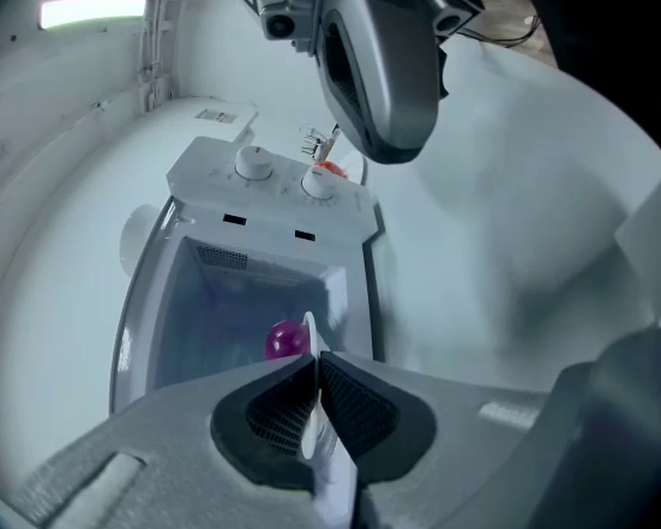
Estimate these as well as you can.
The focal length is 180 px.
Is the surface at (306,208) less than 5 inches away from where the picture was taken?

No

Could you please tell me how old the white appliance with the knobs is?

I'm afraid I can't tell its age from the photo.

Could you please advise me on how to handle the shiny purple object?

Grip it gently but securely, since its smooth, shiny surface may be slippery.

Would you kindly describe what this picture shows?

A wide-angle view from a gripper shows its dark-padded jaws in front of an open white appliance-like box with two knobs, a shiny purple object, and a grey mechanical device overhead.

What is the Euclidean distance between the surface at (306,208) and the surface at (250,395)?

Around 6.9 inches

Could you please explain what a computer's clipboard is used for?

It temporarily holds copied or cut content so that it can be pasted elsewhere.

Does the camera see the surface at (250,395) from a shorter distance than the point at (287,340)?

Yes

